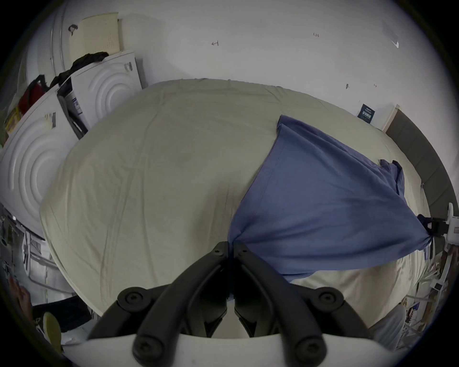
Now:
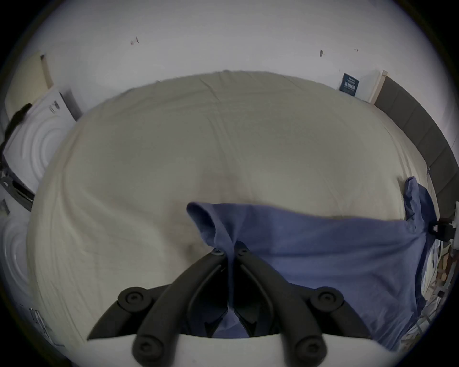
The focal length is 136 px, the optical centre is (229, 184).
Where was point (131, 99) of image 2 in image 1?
[209, 85]
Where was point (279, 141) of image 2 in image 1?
[316, 129]
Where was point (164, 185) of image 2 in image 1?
[264, 127]
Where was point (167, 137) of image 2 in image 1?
[258, 111]
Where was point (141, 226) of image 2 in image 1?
[254, 138]
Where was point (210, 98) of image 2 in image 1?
[275, 100]
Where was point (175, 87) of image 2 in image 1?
[245, 87]
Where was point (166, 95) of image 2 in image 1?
[242, 91]
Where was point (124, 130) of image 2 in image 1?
[220, 100]
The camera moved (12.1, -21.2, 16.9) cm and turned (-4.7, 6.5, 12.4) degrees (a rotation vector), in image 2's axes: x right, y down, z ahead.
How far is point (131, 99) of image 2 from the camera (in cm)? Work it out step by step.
Same point in image 1: (209, 85)
Lens distortion: too large to triangulate
Depth by eye ≈ 42.8 cm
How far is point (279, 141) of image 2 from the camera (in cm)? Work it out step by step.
Same point in image 1: (316, 129)
Lens distortion: too large to triangulate
Depth by eye ≈ 25.2 cm
